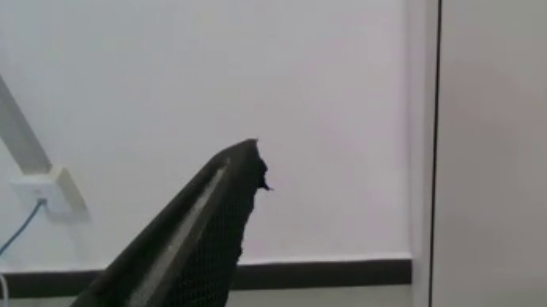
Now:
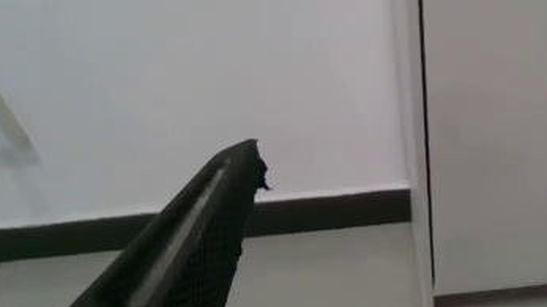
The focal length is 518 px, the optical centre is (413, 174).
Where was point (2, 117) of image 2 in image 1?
[66, 186]
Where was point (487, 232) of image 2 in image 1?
out of view
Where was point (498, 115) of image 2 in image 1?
[492, 261]
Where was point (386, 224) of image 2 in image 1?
[389, 285]
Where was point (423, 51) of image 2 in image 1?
[437, 219]
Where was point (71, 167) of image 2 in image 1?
[119, 227]
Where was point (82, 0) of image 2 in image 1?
[146, 103]
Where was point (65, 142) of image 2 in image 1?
[116, 207]
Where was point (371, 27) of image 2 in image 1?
[390, 137]
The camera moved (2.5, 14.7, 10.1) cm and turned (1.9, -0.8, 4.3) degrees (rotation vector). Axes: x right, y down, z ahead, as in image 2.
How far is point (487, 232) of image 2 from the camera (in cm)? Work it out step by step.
Match in image 1: out of view, so can't triangulate
Depth by eye ≈ 50.7 cm
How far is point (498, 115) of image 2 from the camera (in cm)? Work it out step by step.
Match in image 1: (492, 261)
Lens distortion: small
With the camera's turn undone = (492, 261) rotated by (-1.9, 0.8, -4.3) degrees = (507, 272)
Shift in y = 272 - 115 = 157 px
Pixels from centre = 272 - 174 = 98 px
Depth = (focal length * move down - pixels from centre * move ahead) / shift = (518 * 14.7 - 98 * 10.1) / 157 = (7614.6 - 989.8) / 157 = 6624.8 / 157 = 42.2 cm
